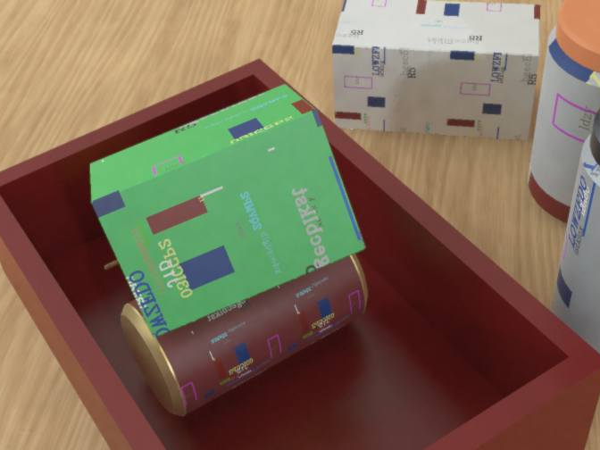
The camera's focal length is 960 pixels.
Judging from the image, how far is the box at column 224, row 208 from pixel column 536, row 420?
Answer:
16.9 cm.
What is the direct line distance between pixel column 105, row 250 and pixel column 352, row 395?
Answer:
19.2 cm.
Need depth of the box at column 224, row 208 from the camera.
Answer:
44.4 cm.
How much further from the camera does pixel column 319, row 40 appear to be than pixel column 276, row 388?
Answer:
23.8 cm.
